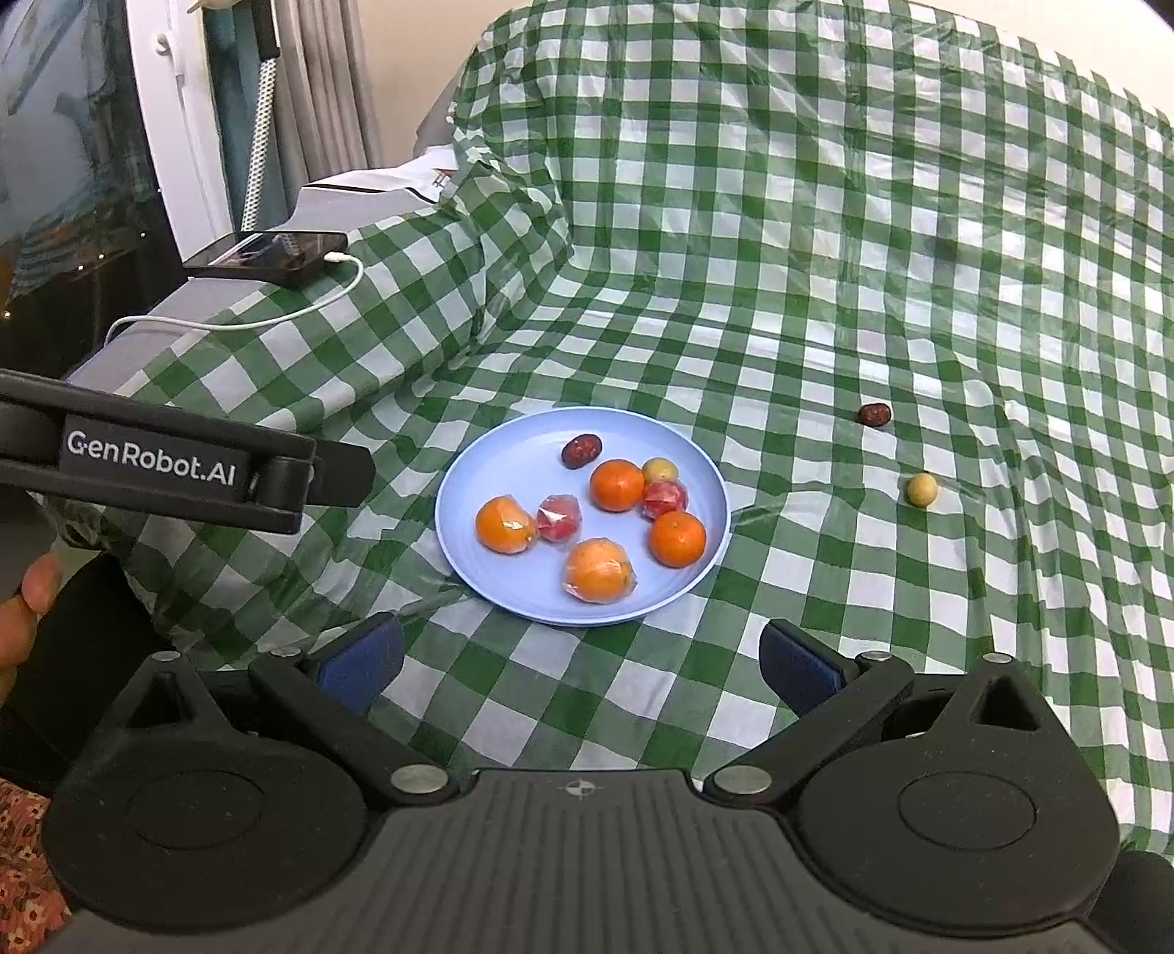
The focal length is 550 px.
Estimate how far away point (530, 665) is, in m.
0.303
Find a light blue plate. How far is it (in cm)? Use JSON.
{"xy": [478, 485], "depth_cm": 39.3}
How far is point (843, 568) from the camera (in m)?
0.341
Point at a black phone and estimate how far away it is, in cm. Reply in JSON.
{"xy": [268, 257], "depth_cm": 36.6}
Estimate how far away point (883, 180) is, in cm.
48.9
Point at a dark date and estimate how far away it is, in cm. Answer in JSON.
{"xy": [875, 415], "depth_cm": 43.5}
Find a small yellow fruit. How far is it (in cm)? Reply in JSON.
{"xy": [921, 489], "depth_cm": 37.0}
